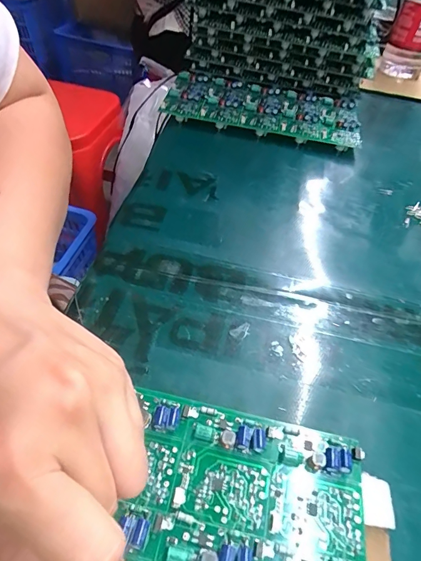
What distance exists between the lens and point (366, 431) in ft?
0.692

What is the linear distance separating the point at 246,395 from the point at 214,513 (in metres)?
0.068

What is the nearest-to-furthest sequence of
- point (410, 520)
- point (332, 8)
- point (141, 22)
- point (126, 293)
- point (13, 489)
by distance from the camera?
1. point (13, 489)
2. point (410, 520)
3. point (126, 293)
4. point (332, 8)
5. point (141, 22)

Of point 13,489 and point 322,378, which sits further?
point 322,378

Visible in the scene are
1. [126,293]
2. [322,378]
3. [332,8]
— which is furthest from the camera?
[332,8]

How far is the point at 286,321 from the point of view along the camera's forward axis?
9.96 inches

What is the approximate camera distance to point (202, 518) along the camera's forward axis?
6.48 inches

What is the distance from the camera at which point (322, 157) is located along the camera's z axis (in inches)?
15.31

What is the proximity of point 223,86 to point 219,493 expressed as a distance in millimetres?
435

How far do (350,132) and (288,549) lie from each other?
389 millimetres

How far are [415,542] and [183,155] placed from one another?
13.59 inches

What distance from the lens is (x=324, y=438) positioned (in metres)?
0.190

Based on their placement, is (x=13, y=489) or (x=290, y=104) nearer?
(x=13, y=489)

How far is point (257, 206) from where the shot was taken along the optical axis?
12.94 inches

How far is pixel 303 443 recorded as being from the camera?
0.619 ft

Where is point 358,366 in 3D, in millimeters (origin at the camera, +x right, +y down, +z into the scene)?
(96, 56, 236)

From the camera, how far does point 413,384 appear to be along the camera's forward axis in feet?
0.765

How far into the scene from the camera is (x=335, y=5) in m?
0.396

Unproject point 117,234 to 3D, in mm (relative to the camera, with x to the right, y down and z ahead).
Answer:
(-75, -37, 294)

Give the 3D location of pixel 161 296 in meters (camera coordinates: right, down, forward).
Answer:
(-0.035, 0.011, 0.257)

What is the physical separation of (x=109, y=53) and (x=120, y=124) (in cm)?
74.5

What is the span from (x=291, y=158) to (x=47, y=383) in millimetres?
343

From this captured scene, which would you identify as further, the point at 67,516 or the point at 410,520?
the point at 410,520
